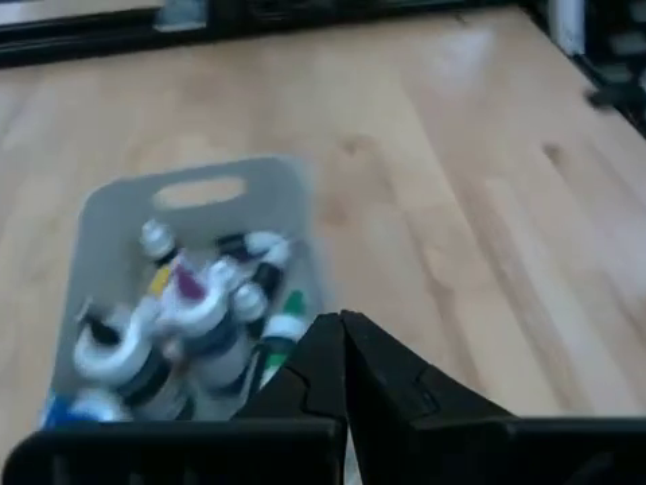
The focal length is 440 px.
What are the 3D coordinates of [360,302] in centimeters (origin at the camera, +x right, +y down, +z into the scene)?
(2.5, 4.1, 30.3)

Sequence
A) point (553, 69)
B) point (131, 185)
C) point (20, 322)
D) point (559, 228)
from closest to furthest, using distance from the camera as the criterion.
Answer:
1. point (131, 185)
2. point (20, 322)
3. point (559, 228)
4. point (553, 69)

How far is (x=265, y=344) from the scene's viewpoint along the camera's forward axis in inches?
9.67

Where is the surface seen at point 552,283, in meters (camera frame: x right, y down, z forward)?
(0.158, 0.028, 0.310)

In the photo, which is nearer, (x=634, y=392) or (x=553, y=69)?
(x=634, y=392)

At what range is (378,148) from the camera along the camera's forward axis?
1.304 feet

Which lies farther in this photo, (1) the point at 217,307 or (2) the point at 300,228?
(2) the point at 300,228

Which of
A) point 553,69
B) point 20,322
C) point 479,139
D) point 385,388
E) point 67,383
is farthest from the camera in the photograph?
point 553,69

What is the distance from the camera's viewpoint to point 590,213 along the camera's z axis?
34.9cm

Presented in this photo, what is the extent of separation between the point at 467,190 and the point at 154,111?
12.34 inches

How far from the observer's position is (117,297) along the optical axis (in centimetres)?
28.0

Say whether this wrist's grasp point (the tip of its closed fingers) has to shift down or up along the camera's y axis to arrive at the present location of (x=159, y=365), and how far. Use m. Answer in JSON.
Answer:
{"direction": "down", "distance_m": 0.036}

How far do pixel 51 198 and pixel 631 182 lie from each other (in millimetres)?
487

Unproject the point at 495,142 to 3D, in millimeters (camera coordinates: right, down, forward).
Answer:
(154, -89, 400)

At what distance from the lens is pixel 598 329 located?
11.40 inches

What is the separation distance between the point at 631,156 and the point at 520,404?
0.255m

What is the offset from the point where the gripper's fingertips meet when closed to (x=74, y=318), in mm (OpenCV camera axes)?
(-133, 19, 109)

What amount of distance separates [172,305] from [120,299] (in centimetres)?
11.5

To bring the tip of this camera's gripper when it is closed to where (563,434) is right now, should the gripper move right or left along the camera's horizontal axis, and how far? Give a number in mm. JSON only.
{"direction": "right", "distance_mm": 17}

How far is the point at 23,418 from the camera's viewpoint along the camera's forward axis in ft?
0.832

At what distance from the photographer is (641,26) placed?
603mm

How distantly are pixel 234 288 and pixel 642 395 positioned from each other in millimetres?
247

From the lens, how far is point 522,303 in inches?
11.87

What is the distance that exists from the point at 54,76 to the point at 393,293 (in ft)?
1.496

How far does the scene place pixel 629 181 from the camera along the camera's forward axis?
1.208 feet

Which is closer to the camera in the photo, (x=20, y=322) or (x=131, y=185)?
(x=131, y=185)

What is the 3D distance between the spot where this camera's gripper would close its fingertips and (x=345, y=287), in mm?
200
